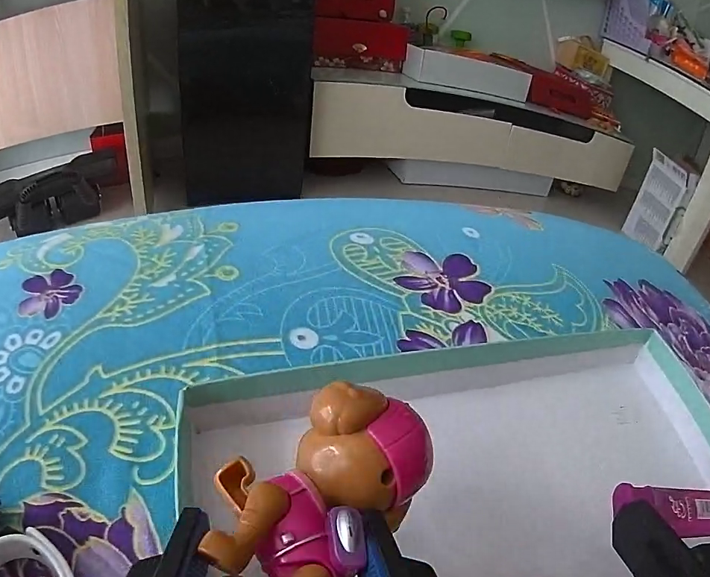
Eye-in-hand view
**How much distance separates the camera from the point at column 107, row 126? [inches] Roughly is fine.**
Around 46 in.

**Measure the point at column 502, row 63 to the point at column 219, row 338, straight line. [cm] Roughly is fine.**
It comes to 150 cm.

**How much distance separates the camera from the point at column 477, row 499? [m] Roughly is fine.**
Close to 0.18 m.

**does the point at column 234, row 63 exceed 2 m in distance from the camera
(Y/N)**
N

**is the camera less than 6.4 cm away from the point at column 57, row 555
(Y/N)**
N

